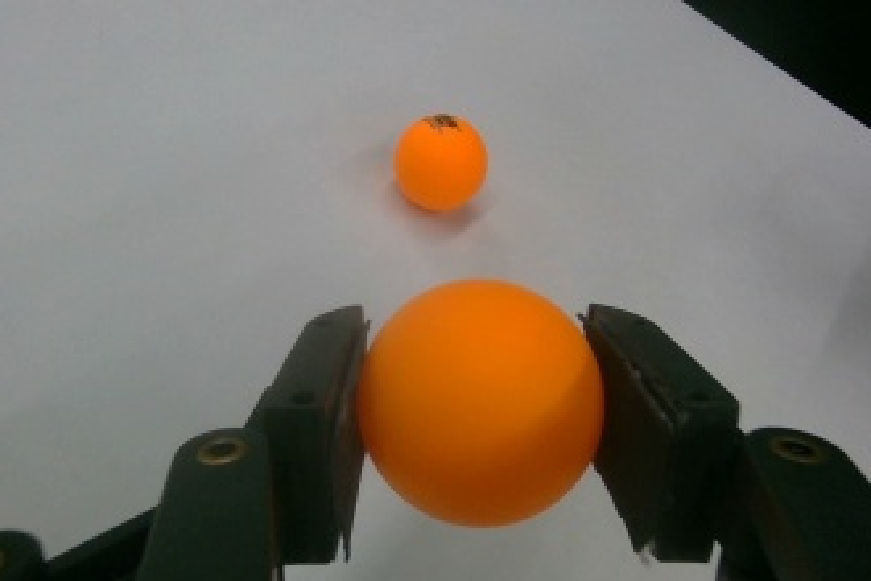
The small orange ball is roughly 0.034 meters across.
